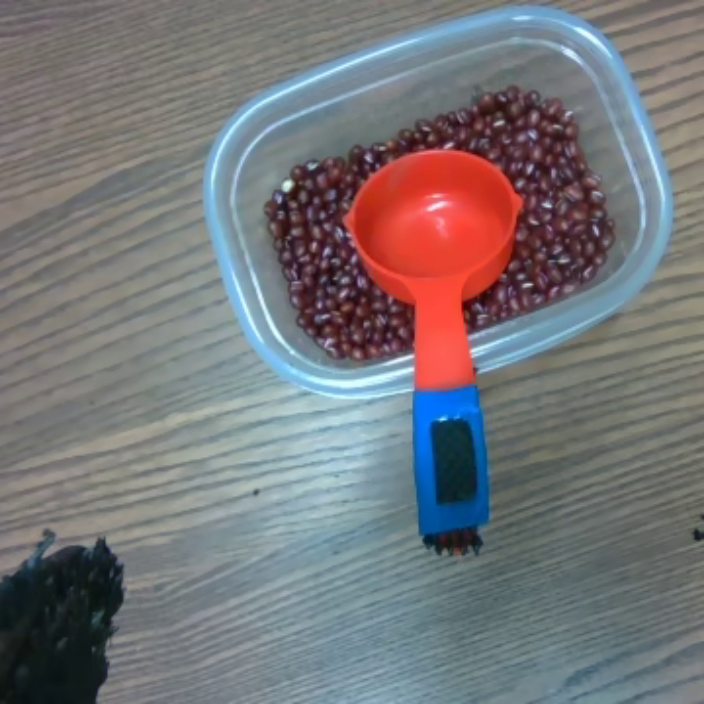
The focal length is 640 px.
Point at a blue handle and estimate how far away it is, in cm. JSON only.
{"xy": [450, 450], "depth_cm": 19.9}
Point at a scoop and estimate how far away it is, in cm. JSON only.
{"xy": [429, 218], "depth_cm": 26.6}
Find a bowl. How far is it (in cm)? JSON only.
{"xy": [534, 47], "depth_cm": 23.4}
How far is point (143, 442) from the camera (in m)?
0.295
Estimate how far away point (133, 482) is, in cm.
29.4
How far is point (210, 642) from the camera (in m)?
0.290
